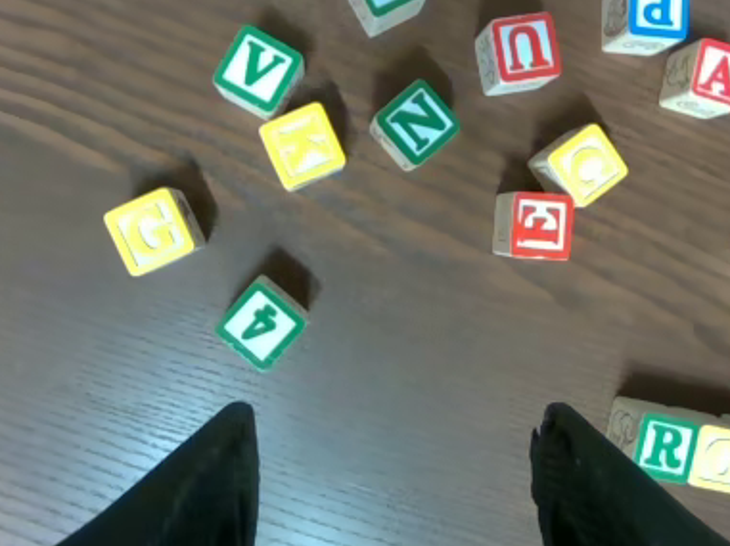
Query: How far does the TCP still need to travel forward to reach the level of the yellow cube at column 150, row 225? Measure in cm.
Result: 17 centimetres
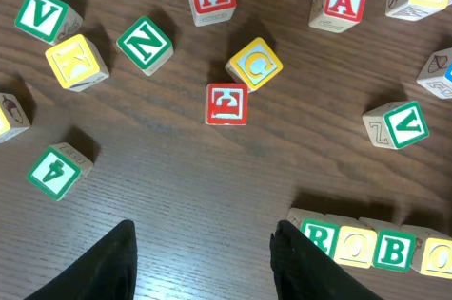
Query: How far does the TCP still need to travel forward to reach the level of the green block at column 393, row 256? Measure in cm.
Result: 10 centimetres
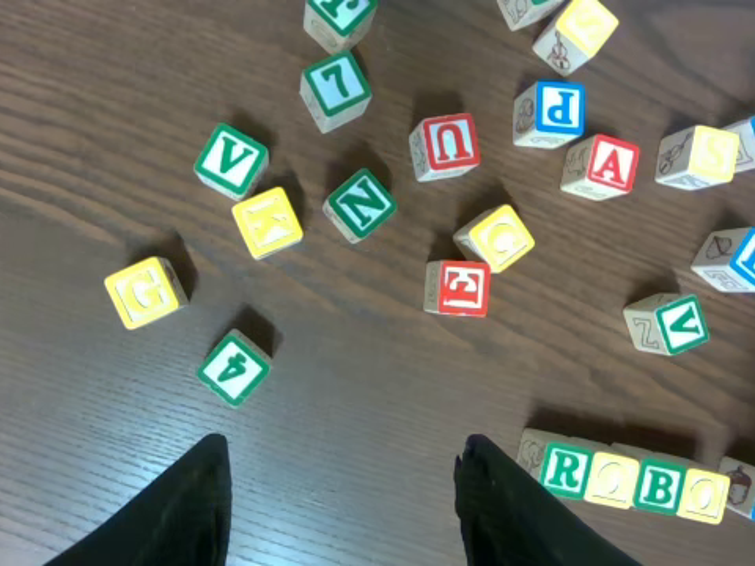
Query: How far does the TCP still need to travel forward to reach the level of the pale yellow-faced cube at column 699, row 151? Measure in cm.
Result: 24 centimetres
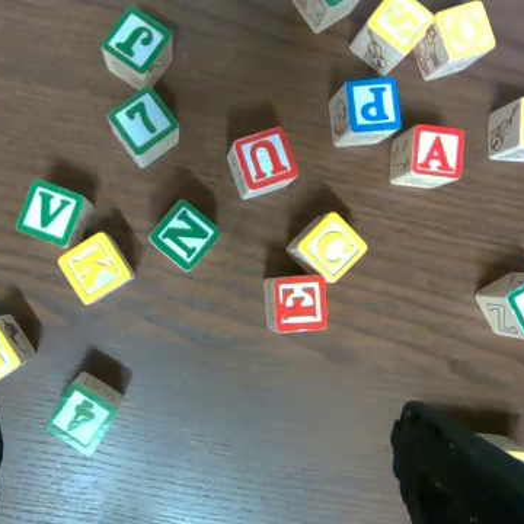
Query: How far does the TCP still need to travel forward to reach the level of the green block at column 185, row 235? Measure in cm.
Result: 17 centimetres
